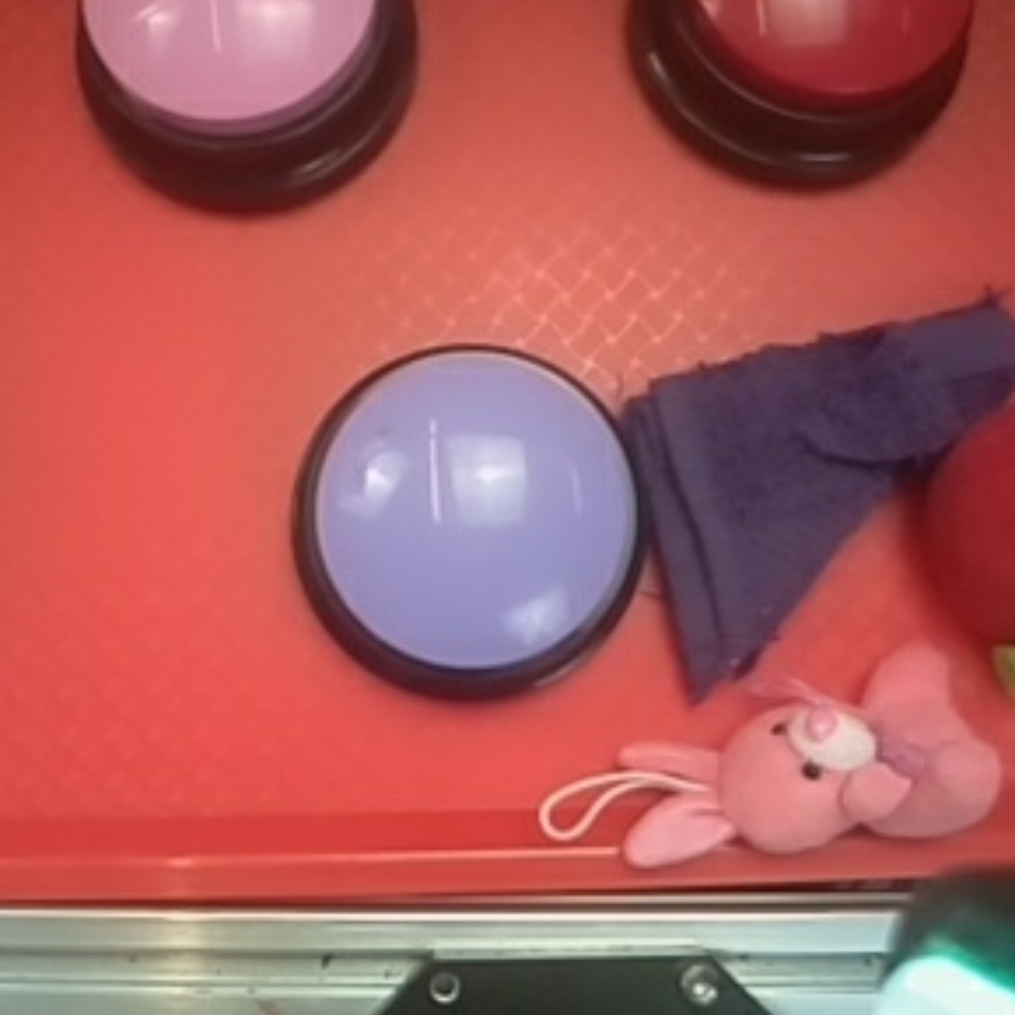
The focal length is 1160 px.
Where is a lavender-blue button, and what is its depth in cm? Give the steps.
Position in the image: (470, 512)
Opposite edges: (469, 348), (469, 698)
Span in the image = 698 - 348 = 350 px
True span: about 8.3 cm
Distance from the camera = focal length * true span / span in the image = 1160 * 8.3 / 350 = 27.5 cm
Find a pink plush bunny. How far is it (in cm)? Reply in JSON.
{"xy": [820, 778], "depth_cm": 26.0}
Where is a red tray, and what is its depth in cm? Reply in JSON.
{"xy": [29, 698], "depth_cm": 29.2}
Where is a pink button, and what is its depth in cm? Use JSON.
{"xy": [246, 12], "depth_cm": 26.2}
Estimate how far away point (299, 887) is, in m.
0.280
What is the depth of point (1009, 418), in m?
0.265
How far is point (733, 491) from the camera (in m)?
0.281
